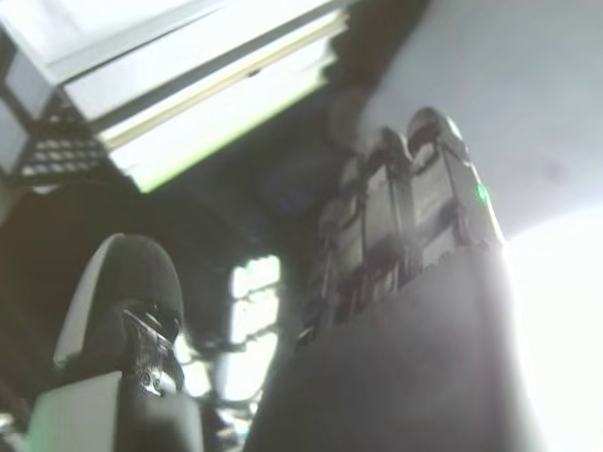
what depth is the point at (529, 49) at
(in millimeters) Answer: 239 mm.
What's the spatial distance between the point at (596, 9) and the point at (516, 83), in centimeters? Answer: 6.8 cm.
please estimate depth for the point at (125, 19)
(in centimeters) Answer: 11.3 cm.
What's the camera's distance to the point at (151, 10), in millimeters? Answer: 116 mm.
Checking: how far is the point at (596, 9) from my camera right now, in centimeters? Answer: 19.5 cm.
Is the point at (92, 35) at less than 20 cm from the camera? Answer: Yes.
